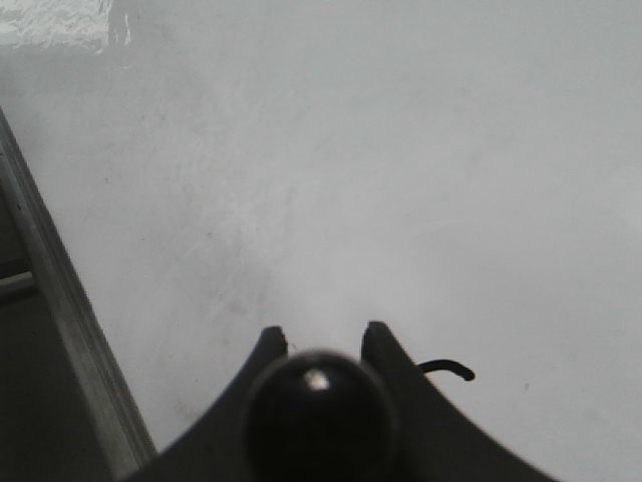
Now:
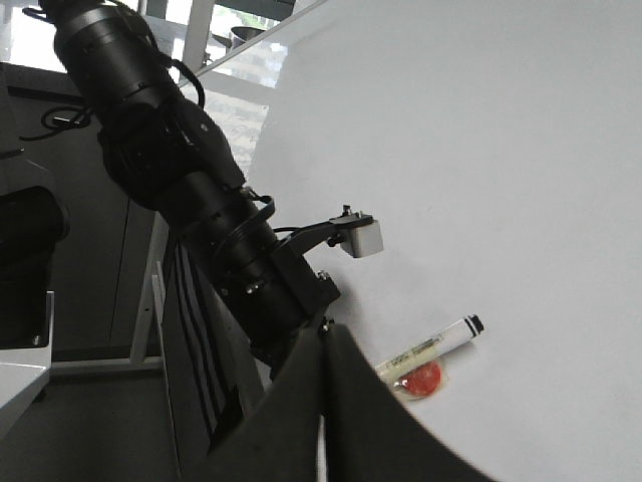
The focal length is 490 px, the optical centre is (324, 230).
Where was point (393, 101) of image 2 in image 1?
out of view
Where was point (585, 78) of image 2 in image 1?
out of view
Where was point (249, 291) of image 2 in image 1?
moved
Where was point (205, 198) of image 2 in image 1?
moved
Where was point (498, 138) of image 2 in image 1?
out of view
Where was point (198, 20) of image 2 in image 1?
out of view
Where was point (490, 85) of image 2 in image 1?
out of view
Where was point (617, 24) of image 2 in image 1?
out of view
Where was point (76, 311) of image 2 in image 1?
out of view
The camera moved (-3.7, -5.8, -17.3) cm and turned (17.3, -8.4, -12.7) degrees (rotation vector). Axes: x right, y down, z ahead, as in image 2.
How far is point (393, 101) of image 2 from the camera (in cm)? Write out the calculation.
Match in image 1: out of view, so can't triangulate
Depth by eye ≈ 57.6 cm
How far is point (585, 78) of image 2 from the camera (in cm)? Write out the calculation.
Match in image 1: out of view, so can't triangulate
Depth by eye ≈ 46.0 cm
